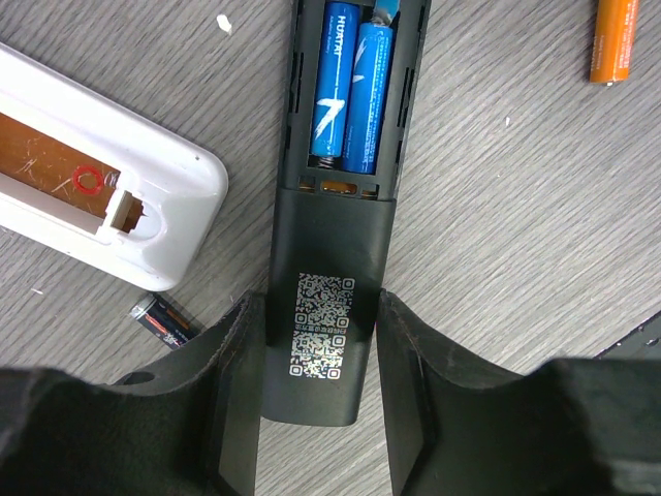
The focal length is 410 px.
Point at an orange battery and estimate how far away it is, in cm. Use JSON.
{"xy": [614, 43], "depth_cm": 12.4}
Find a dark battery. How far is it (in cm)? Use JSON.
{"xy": [152, 310], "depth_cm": 14.3}
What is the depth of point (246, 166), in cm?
13.6
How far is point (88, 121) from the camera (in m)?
0.111
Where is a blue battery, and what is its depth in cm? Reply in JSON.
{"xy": [343, 16], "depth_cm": 11.5}
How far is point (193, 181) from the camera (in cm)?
11.9
